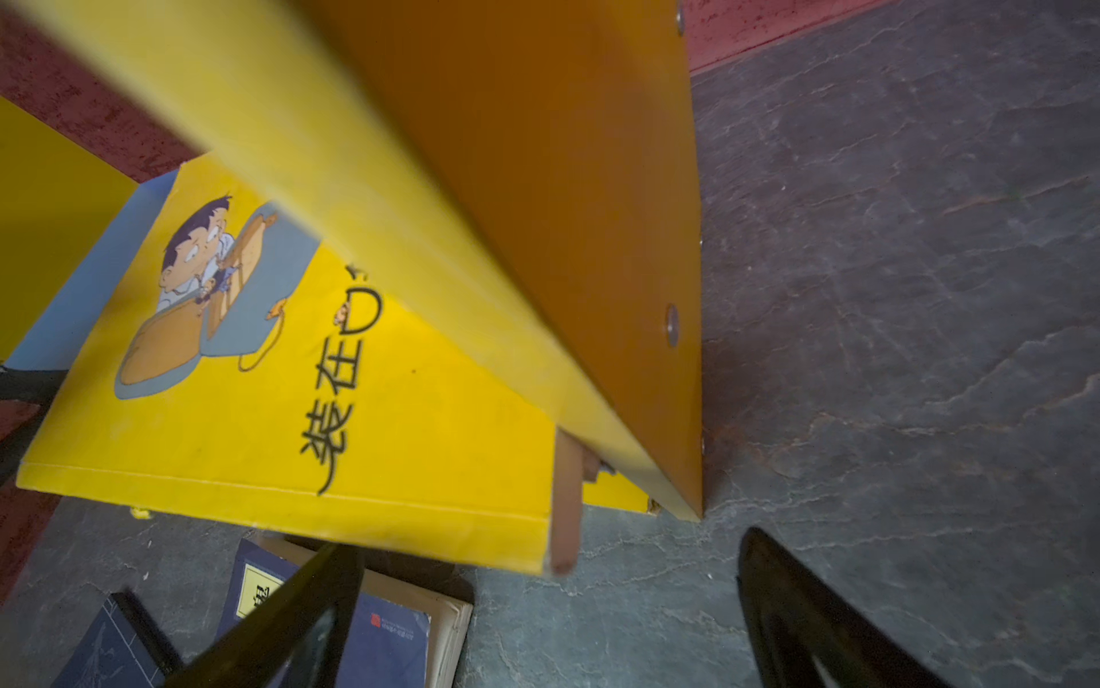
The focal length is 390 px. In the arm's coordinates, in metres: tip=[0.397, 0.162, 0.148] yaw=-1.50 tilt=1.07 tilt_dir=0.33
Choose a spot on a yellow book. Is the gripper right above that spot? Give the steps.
Yellow book: at (265, 397)
Where the gripper would land: (539, 555)
Error right in the picture ≈ -0.069 m
Error up in the picture ≈ 0.037 m
Picture right, in the arm's axes = (cos(yaw), sin(yaw)) = (cos(-1.50), sin(-1.50)) = (0.071, -0.997)
Picture up, in the arm's axes = (-sin(yaw), cos(yaw)) = (0.997, 0.071)
Move = error right · picture right + error up · picture up = -0.069 · (0.071, -0.997) + 0.037 · (0.997, 0.071) = (0.032, 0.071) m
Target = tip + move = (0.397, 0.162) + (0.032, 0.071) = (0.429, 0.233) m
Length of the move = √(0.032² + 0.071²) = 0.078 m
Lined up (within 0.02 m)? 0.078 ≥ 0.02, so no
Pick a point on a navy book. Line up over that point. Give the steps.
Navy book: at (387, 634)
Where the gripper would land: (539, 555)
Error right in the picture ≈ -0.136 m
Error up in the picture ≈ -0.027 m
Picture right, in the arm's axes = (cos(yaw), sin(yaw)) = (cos(-1.50), sin(-1.50)) = (0.071, -0.997)
Picture up, in the arm's axes = (-sin(yaw), cos(yaw)) = (0.997, 0.071)
Move = error right · picture right + error up · picture up = -0.136 · (0.071, -0.997) + (-0.027) · (0.997, 0.071) = (-0.037, 0.134) m
Target = tip + move = (0.397, 0.162) + (-0.037, 0.134) = (0.360, 0.296) m
Length of the move = √((-0.037)² + 0.134²) = 0.139 m
Lined up before the move (within 0.02 m)? 0.139 ≥ 0.02, so no
